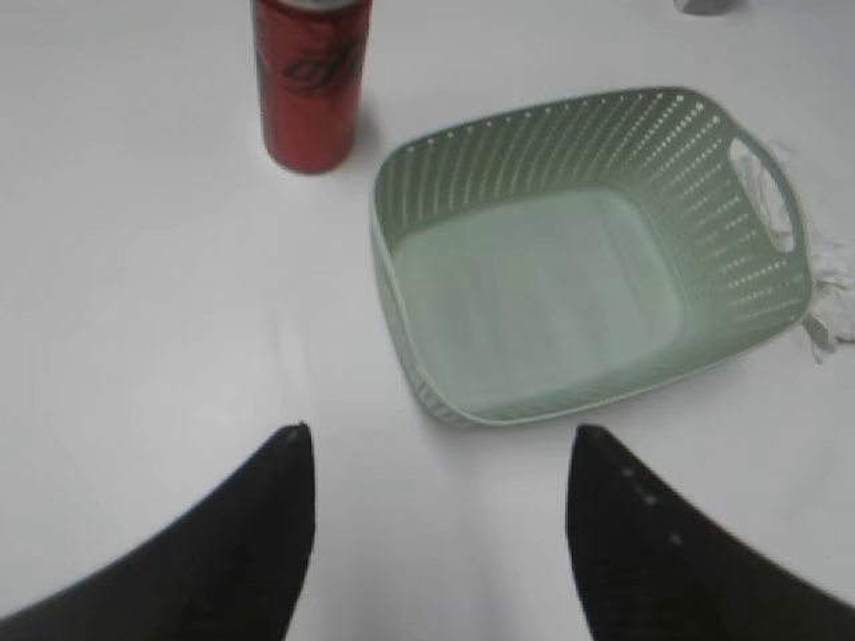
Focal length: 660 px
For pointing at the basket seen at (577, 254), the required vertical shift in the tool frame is down.
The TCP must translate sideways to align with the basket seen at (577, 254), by 3.4 inches right.
